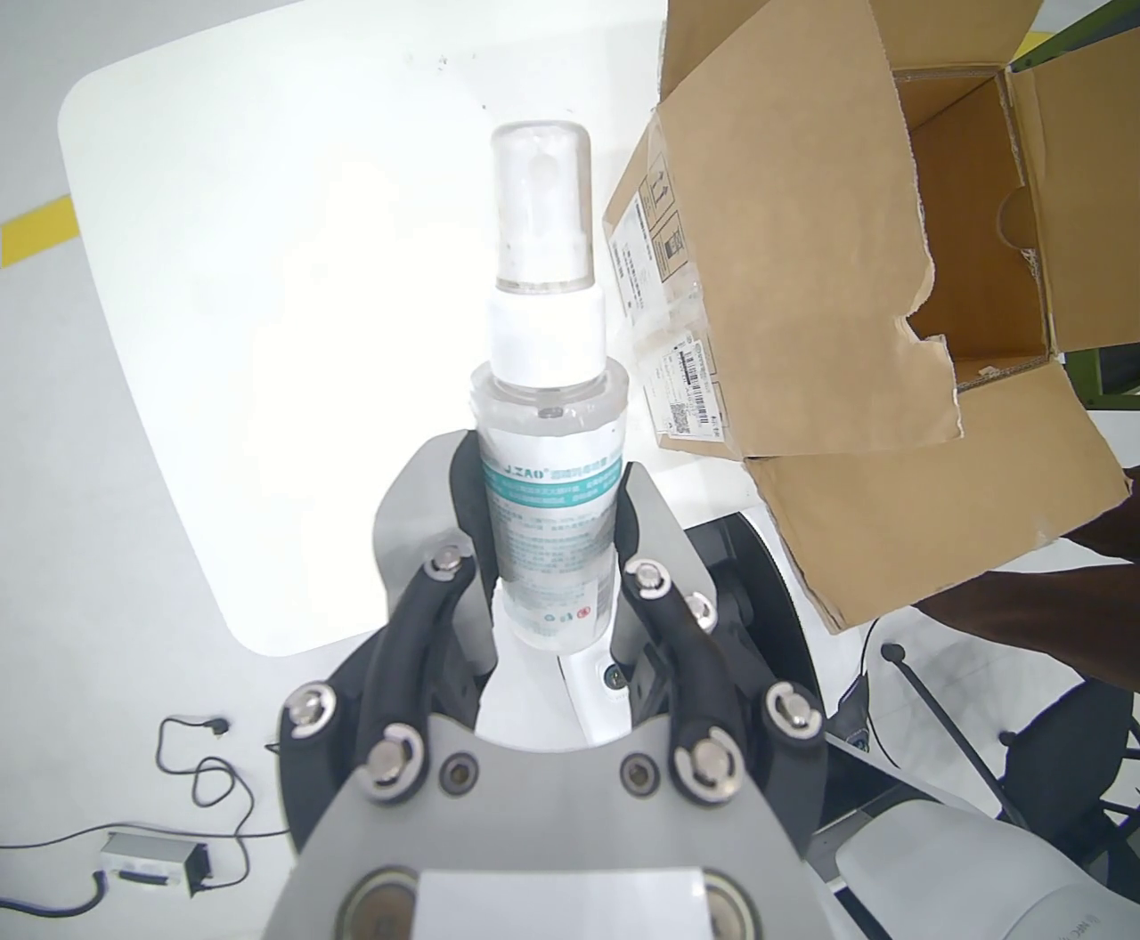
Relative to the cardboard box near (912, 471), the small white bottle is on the left in the image.
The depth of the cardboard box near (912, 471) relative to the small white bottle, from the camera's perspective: farther.
